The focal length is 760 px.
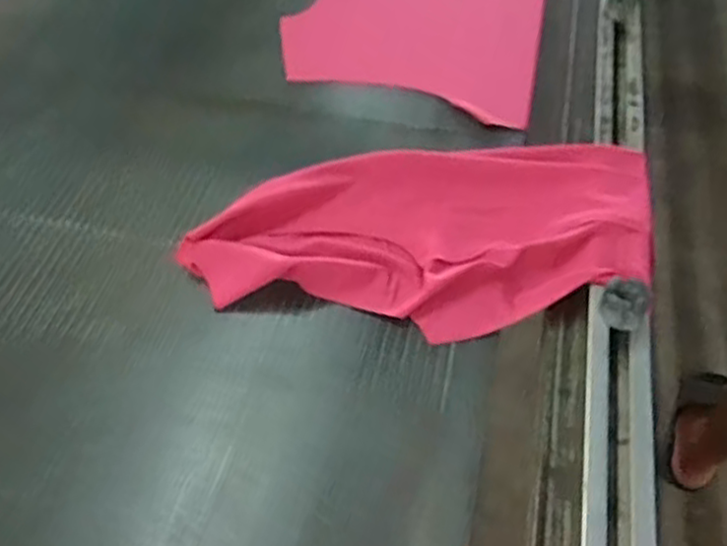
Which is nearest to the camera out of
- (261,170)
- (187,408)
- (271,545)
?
(271,545)

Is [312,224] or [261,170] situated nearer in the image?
[312,224]

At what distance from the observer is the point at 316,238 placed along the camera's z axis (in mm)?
732

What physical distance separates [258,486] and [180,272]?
0.229 meters

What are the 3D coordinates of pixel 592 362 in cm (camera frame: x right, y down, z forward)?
(18.9, 7.4, 62.6)

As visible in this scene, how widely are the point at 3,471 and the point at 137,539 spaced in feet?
0.401

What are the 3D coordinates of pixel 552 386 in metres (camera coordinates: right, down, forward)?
(0.157, 0.095, 0.630)

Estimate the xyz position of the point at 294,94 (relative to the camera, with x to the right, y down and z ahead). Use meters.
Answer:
(-0.079, -0.203, 0.861)

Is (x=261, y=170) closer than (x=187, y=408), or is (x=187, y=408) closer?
(x=187, y=408)

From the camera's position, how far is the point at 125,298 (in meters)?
0.686

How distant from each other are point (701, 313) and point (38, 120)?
1302 millimetres

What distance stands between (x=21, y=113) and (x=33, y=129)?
0.024 meters

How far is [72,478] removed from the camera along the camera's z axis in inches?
23.12

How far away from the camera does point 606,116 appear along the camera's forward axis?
2.667ft

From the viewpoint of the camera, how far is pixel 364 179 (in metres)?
0.751

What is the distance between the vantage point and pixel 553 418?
2.024 ft

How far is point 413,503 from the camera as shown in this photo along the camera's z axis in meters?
0.580

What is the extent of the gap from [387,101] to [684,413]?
867 mm

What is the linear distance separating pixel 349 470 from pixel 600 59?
0.580 metres

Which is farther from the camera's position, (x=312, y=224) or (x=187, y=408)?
(x=312, y=224)

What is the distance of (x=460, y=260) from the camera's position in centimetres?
71.9

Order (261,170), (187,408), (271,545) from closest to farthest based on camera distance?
(271,545), (187,408), (261,170)

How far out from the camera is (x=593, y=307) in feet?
2.196
